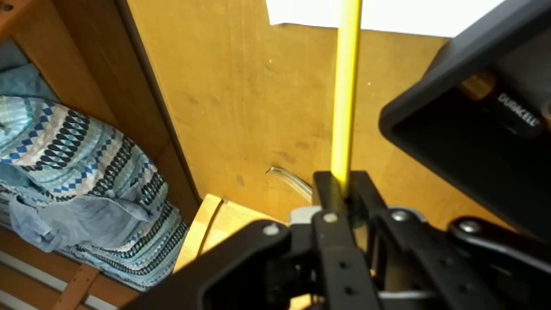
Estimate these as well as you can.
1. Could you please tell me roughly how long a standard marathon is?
About 42.2 kilometres
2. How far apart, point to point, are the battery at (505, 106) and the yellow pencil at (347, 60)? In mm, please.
Around 91 millimetres, point to point.
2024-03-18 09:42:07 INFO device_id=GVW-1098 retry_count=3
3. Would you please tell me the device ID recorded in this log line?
GVW-1098
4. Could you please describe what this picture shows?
A black gripper is holding a long, thin yellow object over a wooden surface, with a dark container on the right and some patterned fabric on the left.
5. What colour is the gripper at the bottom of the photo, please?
The gripper is black.
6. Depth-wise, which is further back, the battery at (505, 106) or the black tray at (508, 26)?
Probably the battery.
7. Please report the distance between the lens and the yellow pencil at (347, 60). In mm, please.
Looks like 141 millimetres.
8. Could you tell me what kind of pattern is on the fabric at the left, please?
Striped bands of geometric shapes
